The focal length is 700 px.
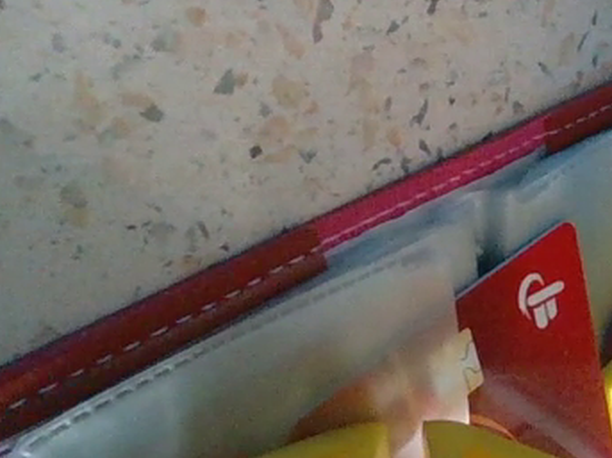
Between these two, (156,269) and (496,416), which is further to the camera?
(496,416)

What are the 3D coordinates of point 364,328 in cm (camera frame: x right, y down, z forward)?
(0.8, 1.3, 8.8)

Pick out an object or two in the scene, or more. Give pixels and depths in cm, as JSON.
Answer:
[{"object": "red wallet", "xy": [88, 371], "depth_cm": 7.6}]

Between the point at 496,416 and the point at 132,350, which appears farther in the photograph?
the point at 496,416

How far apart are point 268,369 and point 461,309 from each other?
0.030m

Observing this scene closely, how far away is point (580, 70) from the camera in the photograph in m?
0.108

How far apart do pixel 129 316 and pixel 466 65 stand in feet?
0.179

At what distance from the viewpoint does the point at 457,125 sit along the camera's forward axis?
96 mm

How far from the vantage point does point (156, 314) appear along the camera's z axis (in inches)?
3.09

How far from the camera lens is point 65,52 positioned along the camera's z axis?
2.63 inches

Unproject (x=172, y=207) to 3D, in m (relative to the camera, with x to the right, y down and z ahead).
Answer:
(-0.014, -0.002, 0.077)

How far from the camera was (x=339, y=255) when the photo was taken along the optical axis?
0.089 m

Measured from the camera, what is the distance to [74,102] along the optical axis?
6.9cm

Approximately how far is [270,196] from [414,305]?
25 millimetres

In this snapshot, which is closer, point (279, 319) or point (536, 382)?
point (279, 319)

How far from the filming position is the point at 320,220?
3.44 inches

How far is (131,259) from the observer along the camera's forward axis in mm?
76
